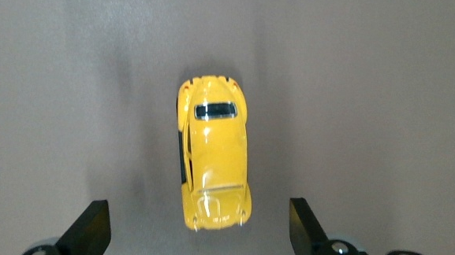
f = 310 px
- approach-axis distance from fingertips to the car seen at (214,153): 0.03m
